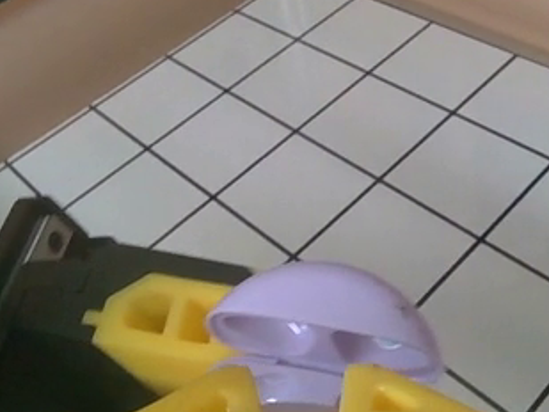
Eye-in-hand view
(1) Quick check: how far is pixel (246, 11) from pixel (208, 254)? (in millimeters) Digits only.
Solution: 344
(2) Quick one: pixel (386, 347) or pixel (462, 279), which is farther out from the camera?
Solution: pixel (462, 279)
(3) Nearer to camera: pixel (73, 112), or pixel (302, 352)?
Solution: pixel (302, 352)
